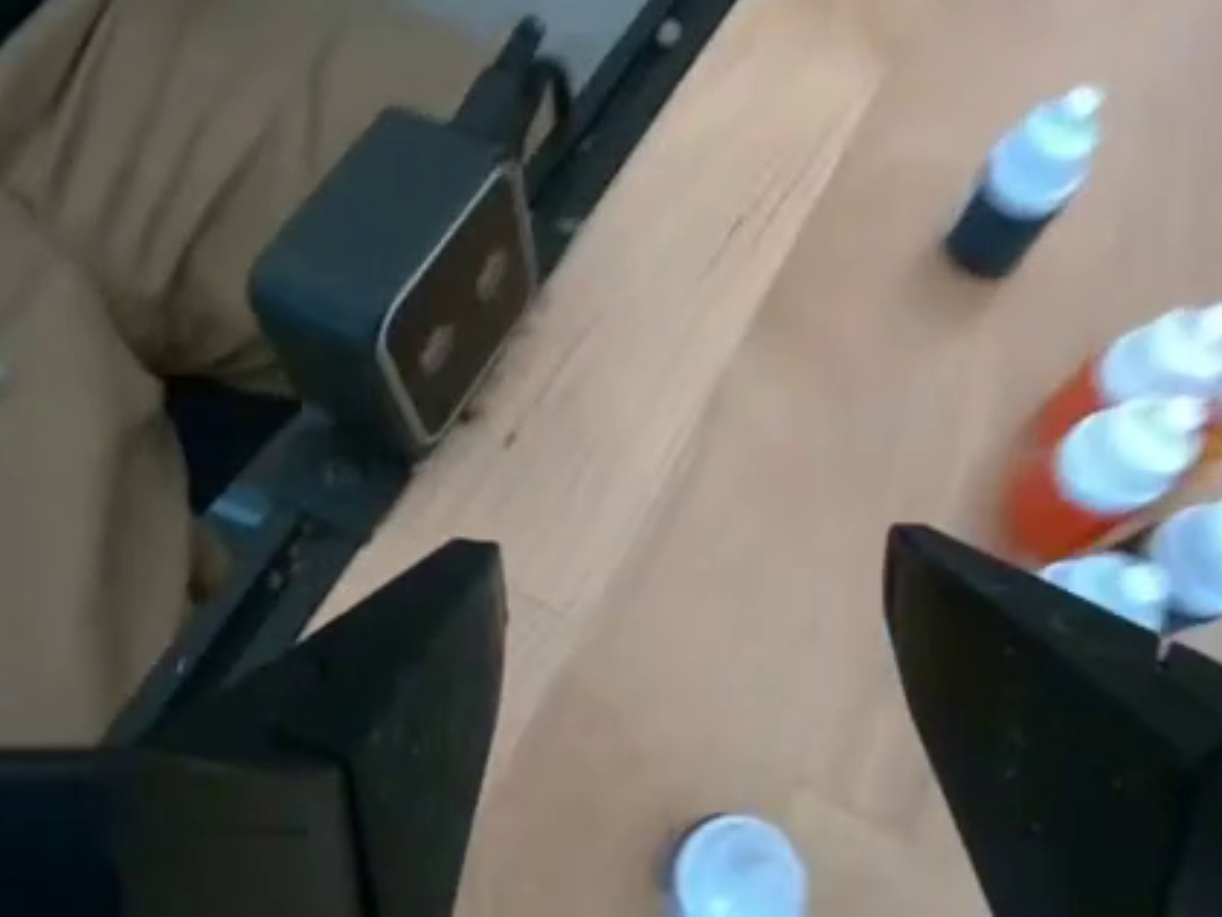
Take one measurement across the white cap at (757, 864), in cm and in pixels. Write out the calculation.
Real span ≈ 1.8 cm
Edges: (671, 864), (805, 864)
Apparent span = 805 - 671 = 134 px
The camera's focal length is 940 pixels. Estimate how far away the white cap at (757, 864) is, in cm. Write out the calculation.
Distance = focal length × real span / apparent span = 940 × 1.8 / 134 = 12.6 cm
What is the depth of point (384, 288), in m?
0.145
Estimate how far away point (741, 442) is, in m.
0.195
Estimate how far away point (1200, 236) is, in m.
0.225
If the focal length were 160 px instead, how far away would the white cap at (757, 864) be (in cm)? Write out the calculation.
Distance = focal length × real span / apparent span = 160 × 1.8 / 134 = 2.1 cm
